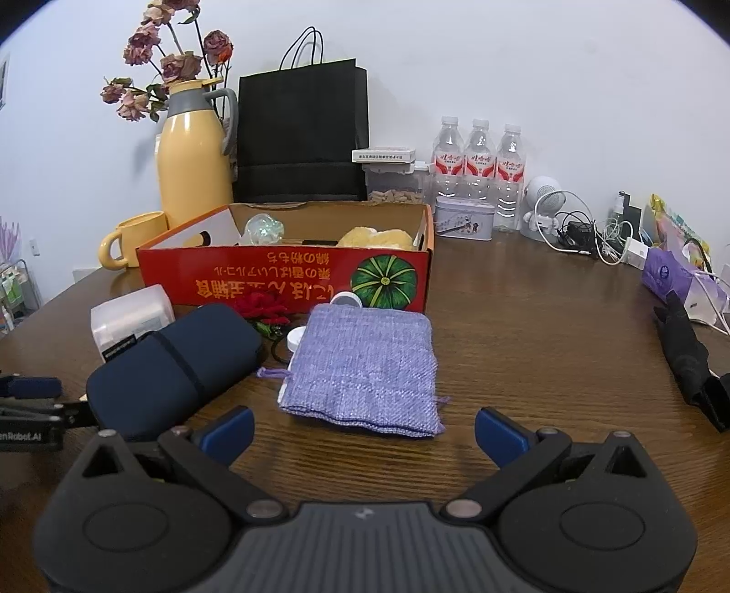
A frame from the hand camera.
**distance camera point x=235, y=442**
~110 mm

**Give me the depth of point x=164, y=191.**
~496 mm

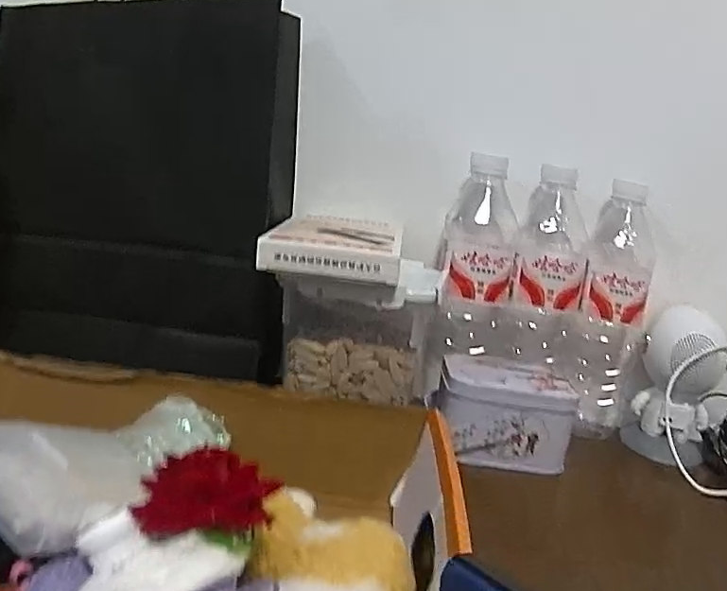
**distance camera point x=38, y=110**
~525 mm

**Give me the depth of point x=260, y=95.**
~498 mm

